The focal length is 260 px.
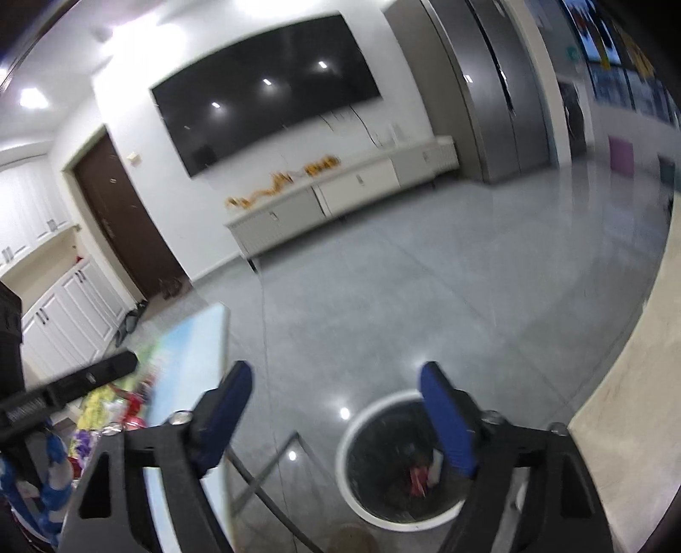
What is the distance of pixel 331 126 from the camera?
5.545 ft

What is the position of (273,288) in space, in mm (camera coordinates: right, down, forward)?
(-378, -50, 1531)

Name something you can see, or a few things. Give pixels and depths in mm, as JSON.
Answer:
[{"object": "red wrapper", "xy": [419, 477], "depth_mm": 476}]

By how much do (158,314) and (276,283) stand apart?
140.0 centimetres

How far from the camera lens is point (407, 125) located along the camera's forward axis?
1.810 meters

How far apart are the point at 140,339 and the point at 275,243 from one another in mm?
1496

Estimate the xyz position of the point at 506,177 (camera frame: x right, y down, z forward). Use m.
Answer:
(1.387, -0.974, 1.653)

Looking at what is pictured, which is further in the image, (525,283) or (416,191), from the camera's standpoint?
(416,191)

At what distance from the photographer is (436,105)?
1584 millimetres

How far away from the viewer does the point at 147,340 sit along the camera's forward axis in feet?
5.634

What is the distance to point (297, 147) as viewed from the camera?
1719 millimetres

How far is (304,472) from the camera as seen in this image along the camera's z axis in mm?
627

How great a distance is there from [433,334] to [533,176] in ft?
6.092

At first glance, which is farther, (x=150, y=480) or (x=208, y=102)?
(x=208, y=102)

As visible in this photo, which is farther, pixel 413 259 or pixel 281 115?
pixel 281 115

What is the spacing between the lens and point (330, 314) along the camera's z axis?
1149 mm

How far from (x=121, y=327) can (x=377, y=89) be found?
323.6 centimetres

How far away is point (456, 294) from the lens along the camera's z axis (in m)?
0.969
